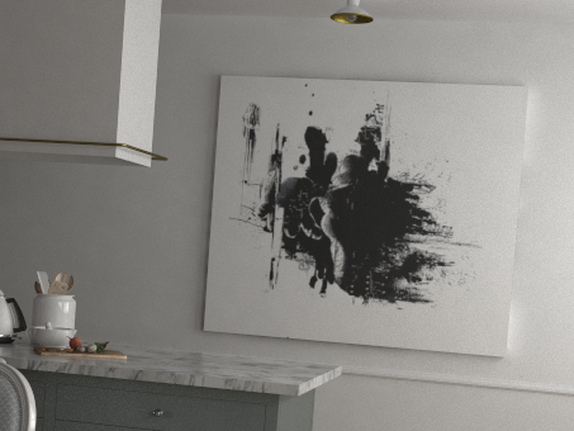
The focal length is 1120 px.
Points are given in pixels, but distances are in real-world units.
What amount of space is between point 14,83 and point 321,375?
1642 mm

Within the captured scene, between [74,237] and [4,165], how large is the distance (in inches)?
22.1

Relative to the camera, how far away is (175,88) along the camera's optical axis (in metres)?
5.95

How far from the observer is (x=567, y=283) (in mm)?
5471

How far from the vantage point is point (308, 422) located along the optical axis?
174 inches

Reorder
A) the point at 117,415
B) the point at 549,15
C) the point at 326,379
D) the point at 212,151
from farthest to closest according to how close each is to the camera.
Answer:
the point at 212,151 → the point at 549,15 → the point at 326,379 → the point at 117,415

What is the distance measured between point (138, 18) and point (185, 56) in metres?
1.47

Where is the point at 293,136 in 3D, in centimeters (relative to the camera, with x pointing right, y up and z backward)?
(3, 40, -576)

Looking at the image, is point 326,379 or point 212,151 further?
point 212,151

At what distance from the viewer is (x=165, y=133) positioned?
595cm

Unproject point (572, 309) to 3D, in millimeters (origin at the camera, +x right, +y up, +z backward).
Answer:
(1386, -460, -5456)

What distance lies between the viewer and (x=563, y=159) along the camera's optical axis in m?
5.51

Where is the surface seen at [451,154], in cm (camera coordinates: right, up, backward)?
(81, 30, -559)

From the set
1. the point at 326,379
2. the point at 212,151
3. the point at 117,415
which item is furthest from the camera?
the point at 212,151

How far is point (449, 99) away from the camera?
5604 mm

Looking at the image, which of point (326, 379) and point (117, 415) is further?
point (326, 379)

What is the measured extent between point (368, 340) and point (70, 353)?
1.90 m

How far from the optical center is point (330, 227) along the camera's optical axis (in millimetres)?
5695

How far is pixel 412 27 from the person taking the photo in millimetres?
5704

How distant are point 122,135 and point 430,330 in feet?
6.55

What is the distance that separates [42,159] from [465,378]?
7.59ft

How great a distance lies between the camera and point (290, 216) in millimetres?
5738

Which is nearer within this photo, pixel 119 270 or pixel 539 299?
pixel 539 299
